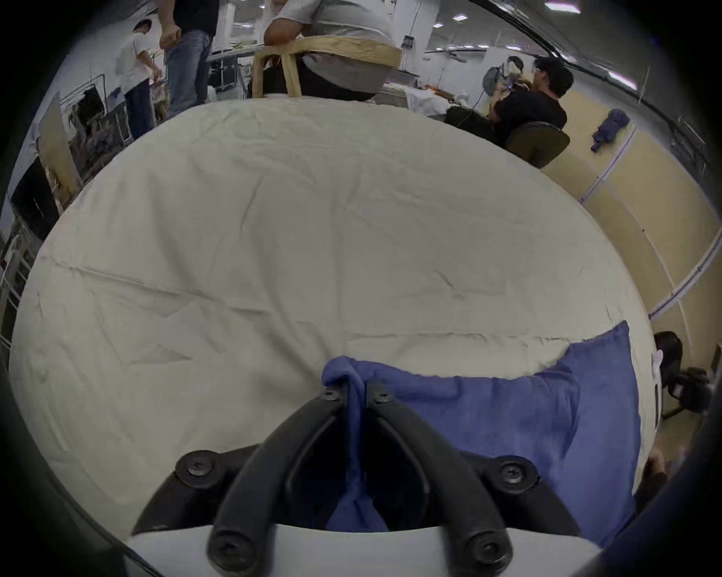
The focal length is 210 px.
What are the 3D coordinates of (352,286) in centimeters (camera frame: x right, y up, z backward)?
(-0.6, 0.2, -13.1)

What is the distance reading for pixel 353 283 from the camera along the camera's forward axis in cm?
13.2

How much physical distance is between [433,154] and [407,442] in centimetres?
36.9

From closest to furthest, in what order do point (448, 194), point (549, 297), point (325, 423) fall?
point (325, 423) → point (549, 297) → point (448, 194)

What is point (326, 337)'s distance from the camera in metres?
0.112

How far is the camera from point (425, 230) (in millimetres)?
174

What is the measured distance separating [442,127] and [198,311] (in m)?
0.666

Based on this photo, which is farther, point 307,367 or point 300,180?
point 300,180

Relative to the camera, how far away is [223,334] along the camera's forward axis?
0.327ft

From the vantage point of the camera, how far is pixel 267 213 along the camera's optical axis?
151 mm

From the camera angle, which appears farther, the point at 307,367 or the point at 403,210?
the point at 403,210

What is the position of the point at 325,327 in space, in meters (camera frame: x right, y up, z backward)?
(-0.020, -0.020, -0.114)

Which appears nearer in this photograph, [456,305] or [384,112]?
[456,305]

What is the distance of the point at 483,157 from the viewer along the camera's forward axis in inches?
14.87

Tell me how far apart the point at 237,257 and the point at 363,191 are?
0.126 m

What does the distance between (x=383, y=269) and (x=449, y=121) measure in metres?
1.750

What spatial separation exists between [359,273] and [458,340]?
0.255ft

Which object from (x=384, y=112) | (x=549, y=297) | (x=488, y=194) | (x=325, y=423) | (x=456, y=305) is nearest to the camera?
(x=325, y=423)

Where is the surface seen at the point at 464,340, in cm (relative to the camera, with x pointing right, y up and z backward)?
(6.7, -3.3, -12.6)

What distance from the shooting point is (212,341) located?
96mm

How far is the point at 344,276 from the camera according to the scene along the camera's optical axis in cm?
13.4

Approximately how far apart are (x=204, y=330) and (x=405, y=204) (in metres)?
0.189

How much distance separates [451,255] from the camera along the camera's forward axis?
0.539 feet
